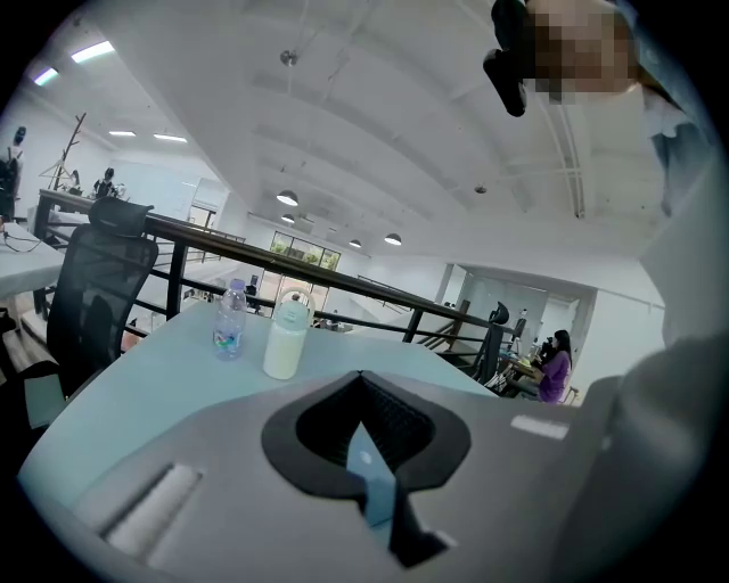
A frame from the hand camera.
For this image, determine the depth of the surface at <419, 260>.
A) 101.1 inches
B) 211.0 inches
B) 211.0 inches
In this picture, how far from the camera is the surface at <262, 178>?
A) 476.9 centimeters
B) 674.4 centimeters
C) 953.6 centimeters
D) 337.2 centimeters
A) 476.9 centimeters
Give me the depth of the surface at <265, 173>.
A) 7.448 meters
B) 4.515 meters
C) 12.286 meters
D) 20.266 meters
B) 4.515 meters
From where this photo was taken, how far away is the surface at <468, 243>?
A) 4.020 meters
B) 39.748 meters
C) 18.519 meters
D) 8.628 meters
A) 4.020 meters
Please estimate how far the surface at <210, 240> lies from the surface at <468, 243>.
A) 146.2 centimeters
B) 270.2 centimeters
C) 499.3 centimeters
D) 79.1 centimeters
C) 499.3 centimeters
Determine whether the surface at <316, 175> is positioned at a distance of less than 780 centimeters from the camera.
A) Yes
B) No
A) Yes
